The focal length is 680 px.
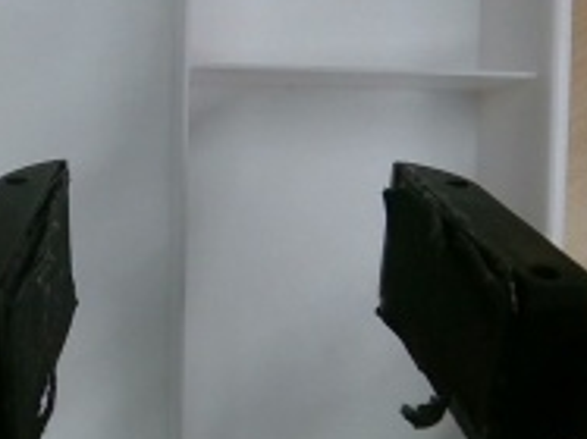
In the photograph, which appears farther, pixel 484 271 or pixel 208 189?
pixel 208 189

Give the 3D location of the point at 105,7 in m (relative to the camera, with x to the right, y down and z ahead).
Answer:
(-0.045, -0.051, 0.156)

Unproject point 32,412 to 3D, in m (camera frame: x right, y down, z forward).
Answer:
(-0.032, 0.024, 0.080)

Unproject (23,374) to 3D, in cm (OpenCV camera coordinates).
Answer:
(-3.1, 1.8, 7.5)

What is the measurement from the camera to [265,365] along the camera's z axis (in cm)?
17.2

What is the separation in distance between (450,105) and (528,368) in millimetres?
106

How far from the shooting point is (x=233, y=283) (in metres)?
0.169

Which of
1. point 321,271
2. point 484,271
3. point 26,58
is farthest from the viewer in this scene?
point 321,271

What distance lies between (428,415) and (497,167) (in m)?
0.064

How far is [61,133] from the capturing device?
6.15 inches

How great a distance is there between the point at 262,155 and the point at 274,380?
0.184 ft

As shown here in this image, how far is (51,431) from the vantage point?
0.529ft

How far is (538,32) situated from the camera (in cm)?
16.9

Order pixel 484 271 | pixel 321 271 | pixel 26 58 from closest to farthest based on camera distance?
pixel 484 271 < pixel 26 58 < pixel 321 271

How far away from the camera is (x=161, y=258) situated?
0.165 meters

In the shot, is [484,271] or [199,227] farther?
[199,227]

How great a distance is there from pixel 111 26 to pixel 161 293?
66 millimetres

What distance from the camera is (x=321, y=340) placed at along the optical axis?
0.175 m

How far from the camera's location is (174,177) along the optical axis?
0.525ft

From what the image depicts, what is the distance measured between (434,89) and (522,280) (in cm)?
10.6

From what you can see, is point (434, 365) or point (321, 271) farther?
point (321, 271)

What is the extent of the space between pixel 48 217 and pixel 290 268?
91 millimetres

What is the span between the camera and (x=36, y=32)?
0.501 feet
